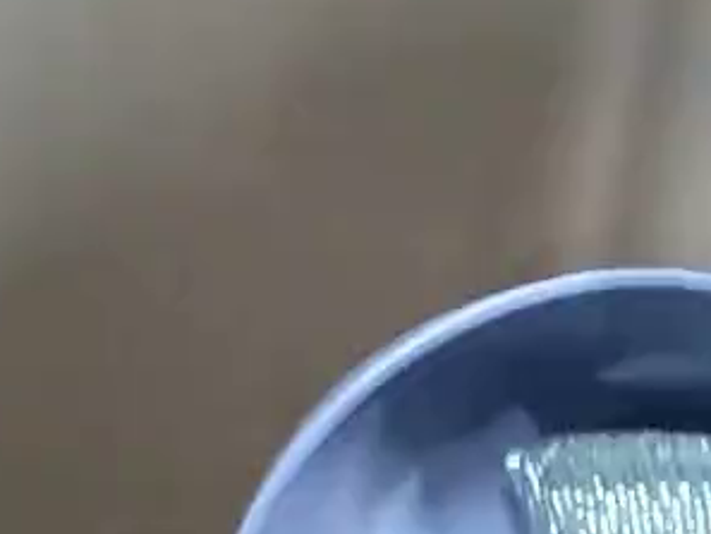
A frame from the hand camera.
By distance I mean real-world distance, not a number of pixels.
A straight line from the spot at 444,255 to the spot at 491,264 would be 1.1 cm long.
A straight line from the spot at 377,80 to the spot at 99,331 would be 7.4 cm long.
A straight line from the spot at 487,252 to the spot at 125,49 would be 8.3 cm long.
